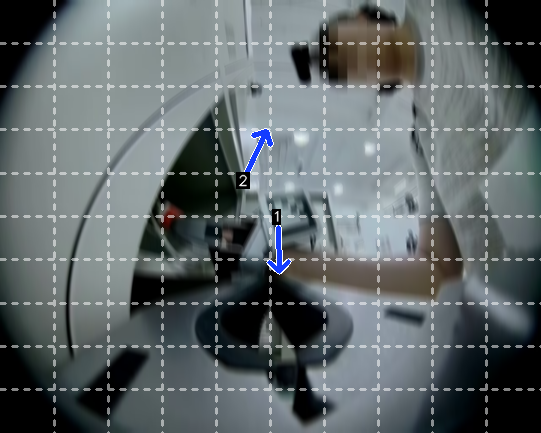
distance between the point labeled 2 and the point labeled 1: 166.3 cm
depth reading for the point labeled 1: 14.0 cm
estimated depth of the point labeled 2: 139.1 cm
